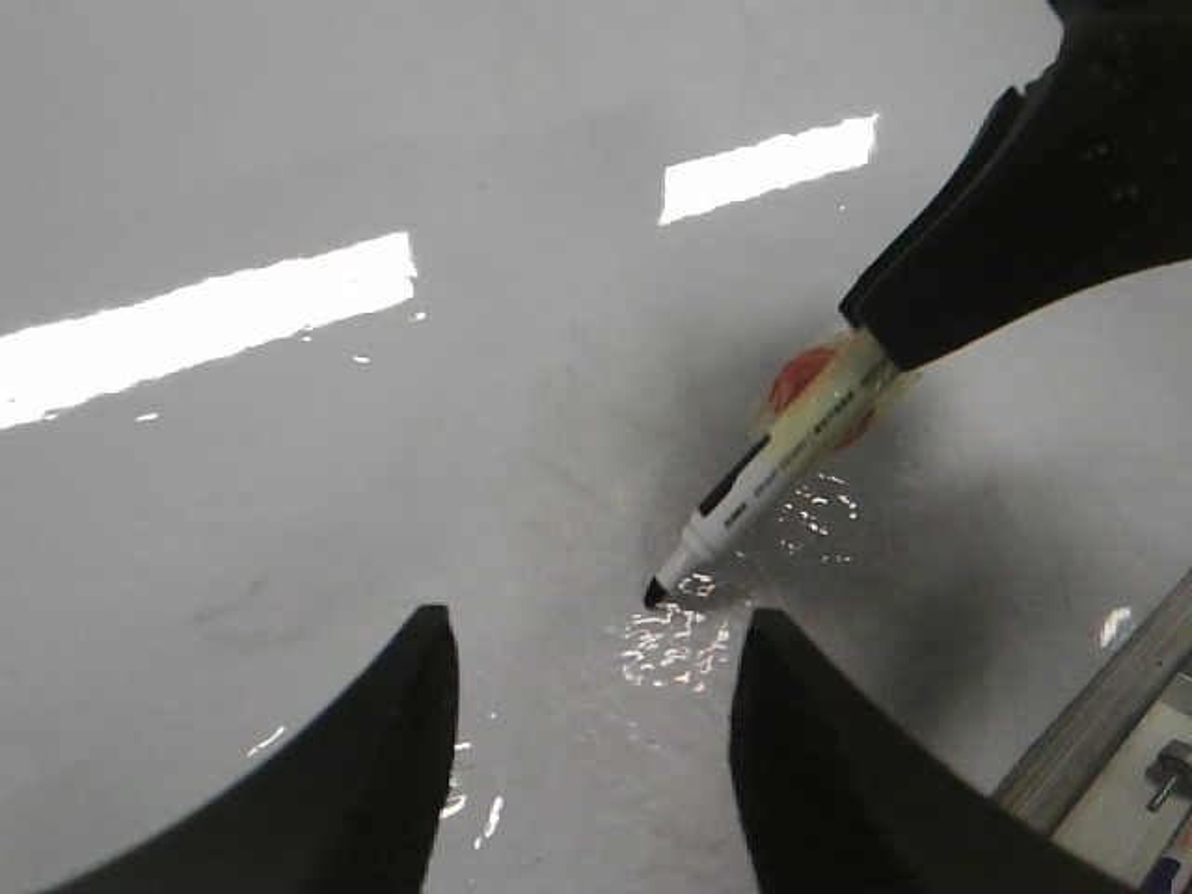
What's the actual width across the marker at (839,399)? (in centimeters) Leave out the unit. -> 1.4
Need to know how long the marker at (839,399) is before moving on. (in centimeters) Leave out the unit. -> 9.6
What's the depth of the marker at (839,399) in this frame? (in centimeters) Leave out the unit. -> 24.7
